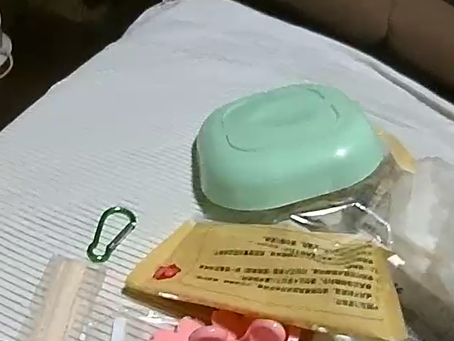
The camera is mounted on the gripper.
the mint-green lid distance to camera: 257mm
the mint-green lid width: 115mm
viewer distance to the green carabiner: 267mm
